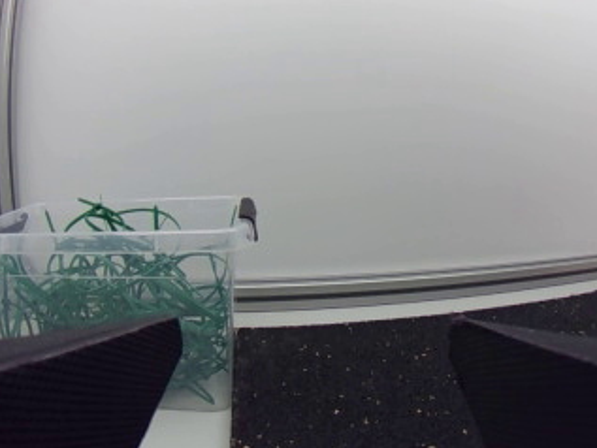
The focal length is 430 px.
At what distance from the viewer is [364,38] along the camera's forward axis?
1.921 feet

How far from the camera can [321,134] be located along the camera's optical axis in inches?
24.03

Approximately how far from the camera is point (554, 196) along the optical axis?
673mm

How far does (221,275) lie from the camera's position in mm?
327

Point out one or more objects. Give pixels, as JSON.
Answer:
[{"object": "transparent bin", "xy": [113, 292]}]

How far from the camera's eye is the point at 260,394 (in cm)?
37.7

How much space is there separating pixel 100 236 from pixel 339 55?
1.438ft

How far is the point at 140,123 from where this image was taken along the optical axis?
0.578 metres

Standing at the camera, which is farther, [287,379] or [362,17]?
[362,17]

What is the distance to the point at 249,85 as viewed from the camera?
1.918 ft

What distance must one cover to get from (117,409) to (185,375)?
0.303m

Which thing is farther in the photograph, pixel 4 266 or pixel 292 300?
pixel 292 300

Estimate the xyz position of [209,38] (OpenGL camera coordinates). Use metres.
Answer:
(-0.129, 0.265, -0.563)

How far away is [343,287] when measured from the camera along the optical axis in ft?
2.016

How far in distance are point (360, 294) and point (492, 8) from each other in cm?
51.7

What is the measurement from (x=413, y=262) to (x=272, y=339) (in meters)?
0.291

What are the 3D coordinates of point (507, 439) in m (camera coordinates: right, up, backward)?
(0.043, -0.046, -0.074)

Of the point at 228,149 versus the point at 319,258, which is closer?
the point at 228,149
